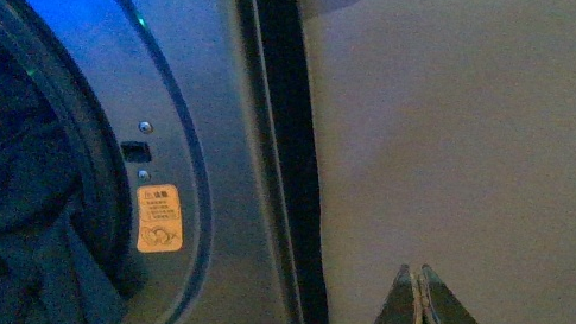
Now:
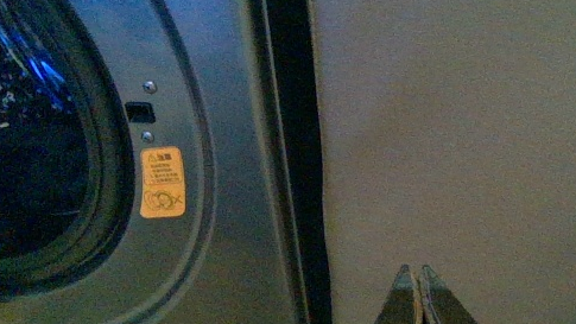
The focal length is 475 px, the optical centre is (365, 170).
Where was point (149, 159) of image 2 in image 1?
[145, 196]
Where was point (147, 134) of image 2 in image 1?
[143, 173]
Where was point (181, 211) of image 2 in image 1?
[178, 246]
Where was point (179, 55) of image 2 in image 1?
[175, 95]
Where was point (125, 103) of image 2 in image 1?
[121, 144]
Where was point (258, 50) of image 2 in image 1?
[256, 90]
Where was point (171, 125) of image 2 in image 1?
[167, 163]
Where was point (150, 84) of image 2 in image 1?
[145, 125]
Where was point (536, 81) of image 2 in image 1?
[538, 119]
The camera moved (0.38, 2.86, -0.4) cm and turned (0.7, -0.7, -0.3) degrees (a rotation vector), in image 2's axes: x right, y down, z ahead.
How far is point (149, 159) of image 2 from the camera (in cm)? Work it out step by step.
In image 1: (145, 196)
Lens distortion: small
Corrected for the turn = (145, 196) rotated by (-0.7, 0.7, 0.3) degrees = (152, 201)
Disparity in y = 201 - 159 = 42 px
Pixels from centre = 201 - 170 = 31 px
Depth = (focal length * move down - pixels from centre * move ahead) / disparity = (475 * 2.86 - 31 * (-0.4)) / 42 = (1358.5 - (-12.4)) / 42 = 1370.9 / 42 = 32.6 cm
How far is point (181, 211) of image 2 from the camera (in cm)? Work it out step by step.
In image 1: (178, 246)
Lens distortion: small
Corrected for the turn = (178, 246) rotated by (-0.7, 0.7, 0.3) degrees = (184, 251)
Disparity in y = 251 - 211 = 40 px
Pixels from centre = 251 - 170 = 81 px
Depth = (focal length * move down - pixels from centre * move ahead) / disparity = (475 * 2.86 - 81 * (-0.4)) / 40 = (1358.5 - (-32.4)) / 40 = 1390.9 / 40 = 34.8 cm
